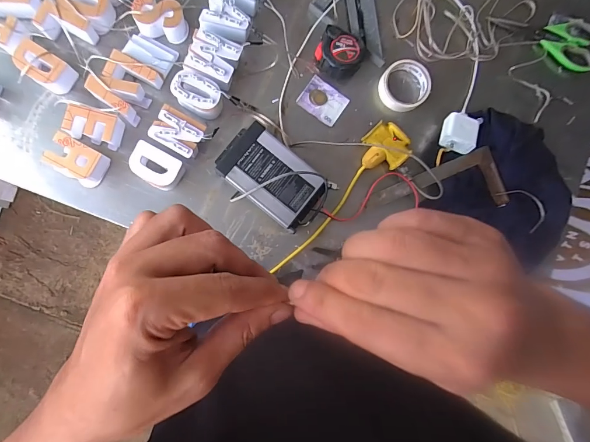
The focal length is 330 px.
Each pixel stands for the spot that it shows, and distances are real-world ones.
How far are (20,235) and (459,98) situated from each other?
63.33 inches

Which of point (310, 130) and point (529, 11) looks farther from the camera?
point (529, 11)

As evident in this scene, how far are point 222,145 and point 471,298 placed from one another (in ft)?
1.739

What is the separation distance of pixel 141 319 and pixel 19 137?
655 mm

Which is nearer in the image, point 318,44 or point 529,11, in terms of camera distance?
point 318,44

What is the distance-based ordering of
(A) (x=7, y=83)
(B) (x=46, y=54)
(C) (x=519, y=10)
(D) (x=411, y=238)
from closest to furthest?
(D) (x=411, y=238) < (B) (x=46, y=54) < (A) (x=7, y=83) < (C) (x=519, y=10)

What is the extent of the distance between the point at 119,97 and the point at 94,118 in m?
0.057

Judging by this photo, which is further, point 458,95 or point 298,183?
point 458,95

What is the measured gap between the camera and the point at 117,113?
21.45 inches

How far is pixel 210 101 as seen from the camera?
56.6cm

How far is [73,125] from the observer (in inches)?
20.94

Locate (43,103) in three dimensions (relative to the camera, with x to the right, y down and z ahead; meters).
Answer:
(-0.461, -0.215, 0.562)

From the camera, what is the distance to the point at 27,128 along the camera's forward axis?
0.563 meters

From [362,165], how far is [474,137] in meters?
0.202

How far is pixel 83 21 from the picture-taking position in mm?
536

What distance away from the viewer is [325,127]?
648 mm

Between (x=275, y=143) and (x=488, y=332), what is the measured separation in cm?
49.6

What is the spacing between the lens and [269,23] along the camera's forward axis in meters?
0.614

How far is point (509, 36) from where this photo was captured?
74.3cm

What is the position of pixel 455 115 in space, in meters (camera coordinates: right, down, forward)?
(0.290, -0.194, 0.647)

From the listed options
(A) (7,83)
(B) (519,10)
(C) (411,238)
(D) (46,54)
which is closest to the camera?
(C) (411,238)

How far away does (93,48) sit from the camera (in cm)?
58.6

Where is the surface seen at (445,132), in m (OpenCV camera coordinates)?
(0.275, -0.165, 0.653)
